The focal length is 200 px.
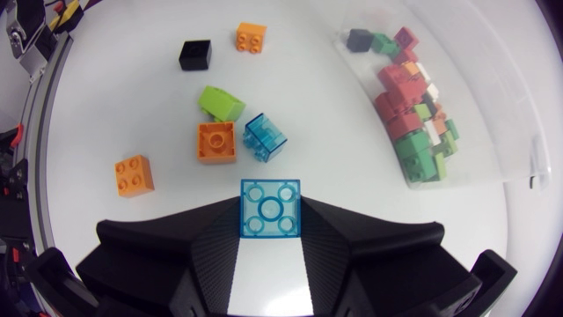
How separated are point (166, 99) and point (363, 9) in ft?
0.788

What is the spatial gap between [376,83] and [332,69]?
0.061 meters

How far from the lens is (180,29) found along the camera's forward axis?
0.227 meters

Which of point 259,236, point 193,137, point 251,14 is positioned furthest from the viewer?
point 251,14

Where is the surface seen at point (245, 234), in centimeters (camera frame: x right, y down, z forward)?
(-1.4, 4.3, 9.2)

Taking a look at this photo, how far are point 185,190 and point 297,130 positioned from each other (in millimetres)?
122

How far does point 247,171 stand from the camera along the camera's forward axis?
0.585 feet

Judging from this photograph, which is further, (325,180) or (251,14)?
(251,14)

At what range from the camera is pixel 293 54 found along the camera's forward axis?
0.234 m

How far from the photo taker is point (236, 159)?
166 millimetres

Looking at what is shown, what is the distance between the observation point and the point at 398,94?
0.177 metres

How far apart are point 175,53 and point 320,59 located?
0.188 meters

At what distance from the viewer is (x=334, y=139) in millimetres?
202

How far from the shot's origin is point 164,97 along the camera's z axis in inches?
7.49

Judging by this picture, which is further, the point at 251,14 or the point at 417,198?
the point at 251,14

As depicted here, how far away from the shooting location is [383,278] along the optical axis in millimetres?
33

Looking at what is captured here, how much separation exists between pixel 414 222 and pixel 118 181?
31.6cm

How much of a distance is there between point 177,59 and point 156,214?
0.179 m

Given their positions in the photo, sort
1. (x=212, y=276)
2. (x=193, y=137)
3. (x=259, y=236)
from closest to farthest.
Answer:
(x=212, y=276) < (x=259, y=236) < (x=193, y=137)

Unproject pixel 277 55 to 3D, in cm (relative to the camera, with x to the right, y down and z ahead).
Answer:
(0.5, -11.4, 22.9)

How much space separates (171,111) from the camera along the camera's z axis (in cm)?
18.6

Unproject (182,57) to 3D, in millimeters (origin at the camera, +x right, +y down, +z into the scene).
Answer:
(-97, -97, 183)

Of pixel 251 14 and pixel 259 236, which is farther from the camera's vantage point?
pixel 251 14
